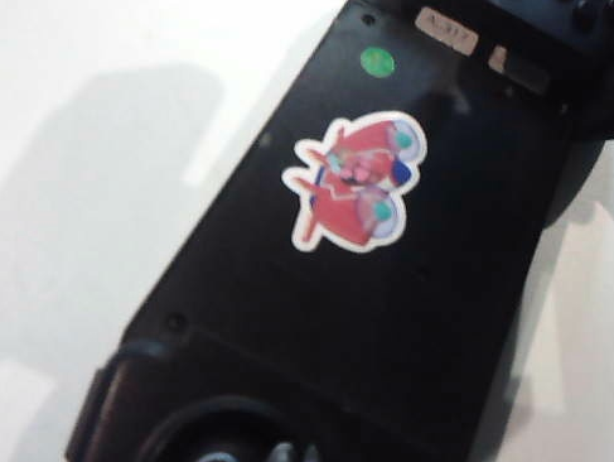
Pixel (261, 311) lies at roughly 5.1 inches from the camera.
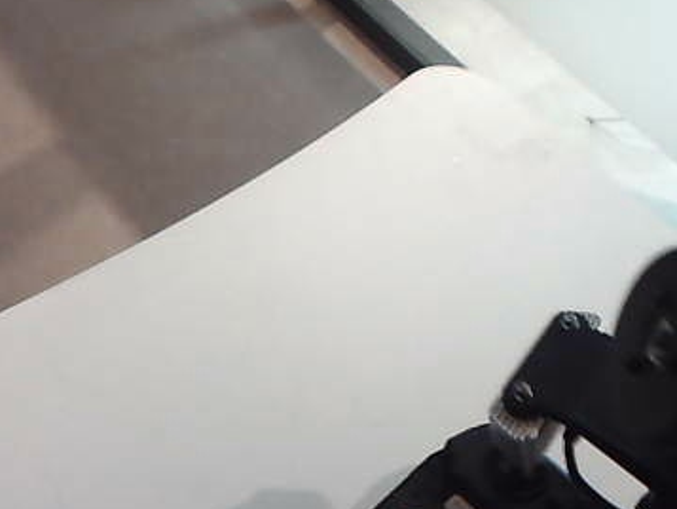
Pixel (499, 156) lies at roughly 24.2 inches from the camera.
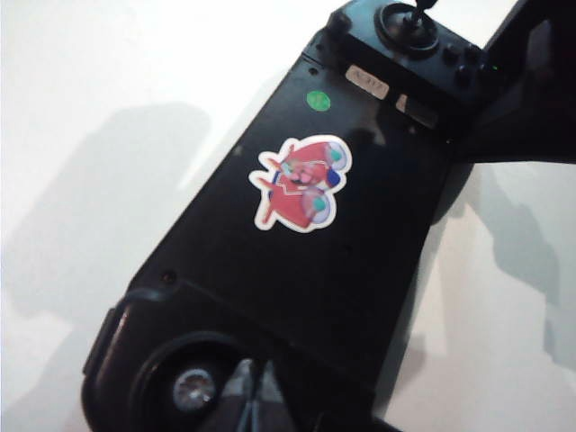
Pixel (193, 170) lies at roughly 6.6 inches from the camera.
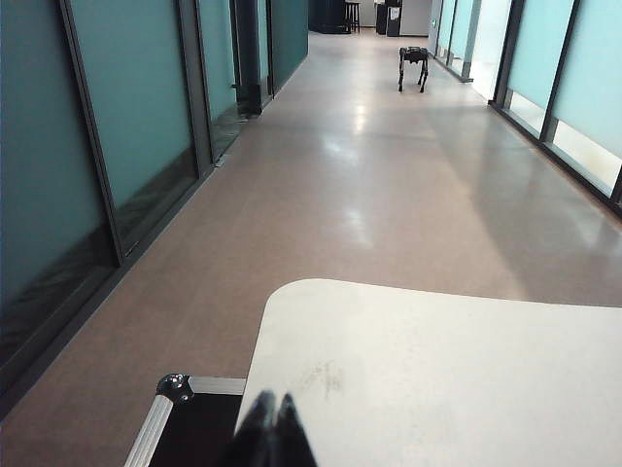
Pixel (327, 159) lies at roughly 129.8 inches from the camera.
